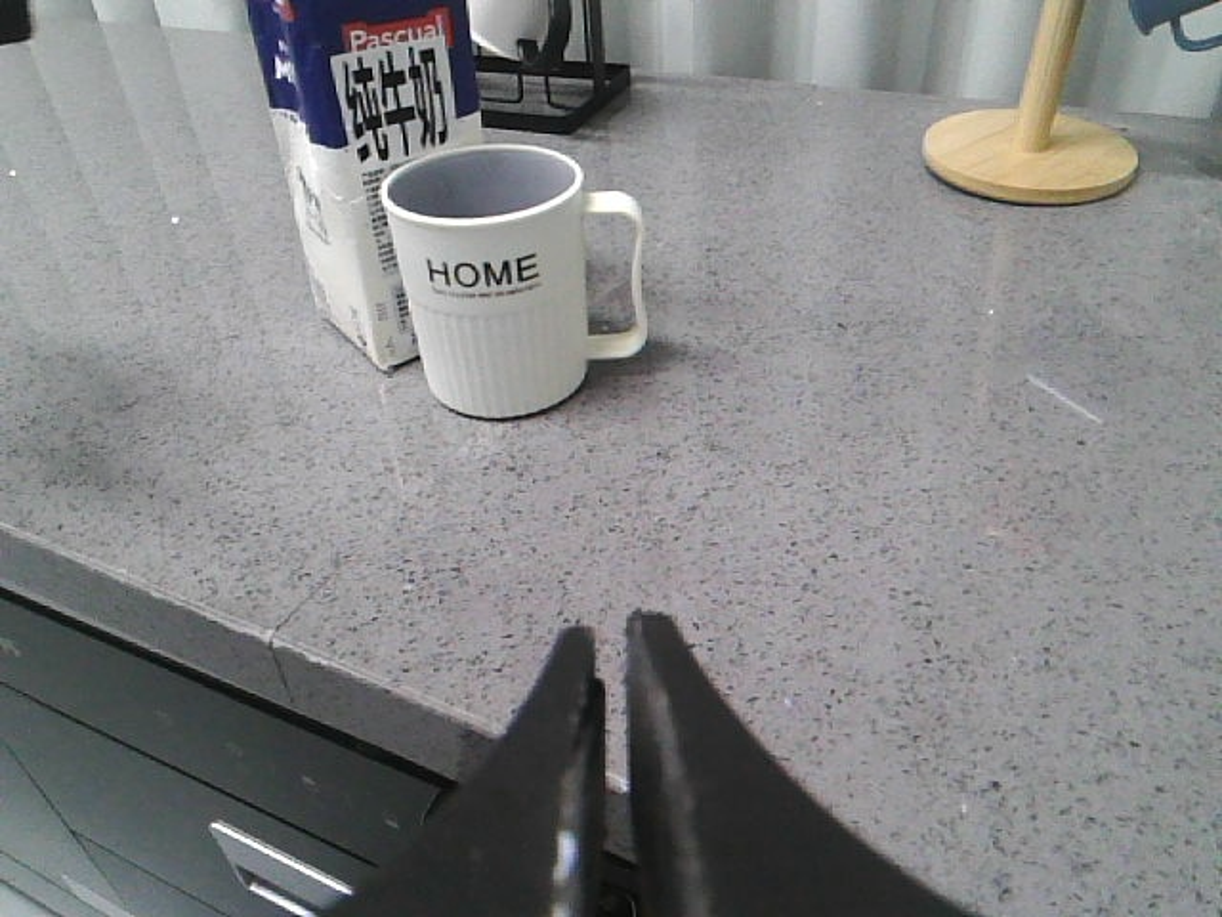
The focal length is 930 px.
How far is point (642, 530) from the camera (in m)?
0.345
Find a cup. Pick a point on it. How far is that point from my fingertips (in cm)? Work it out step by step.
Where the fingertips would meet: at (624, 692), depth ≈ 11.7 cm
Cup: at (493, 190), depth ≈ 40.5 cm
Ahead = object depth - fingertip depth = 40.5 - 11.7 = 28.8 cm
Right of the fingertips ≈ -5.5 cm
Down from the fingertips ≈ -13.9 cm
Straight-line distance = sqrt(ahead^2 + right^2 + down^2) = sqrt(28.8^2 + (-5.5)^2 + (-13.9)^2) = 32.4 cm
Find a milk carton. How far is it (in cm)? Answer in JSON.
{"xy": [371, 77], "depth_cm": 37.9}
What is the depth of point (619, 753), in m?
0.101
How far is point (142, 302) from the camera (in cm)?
52.7
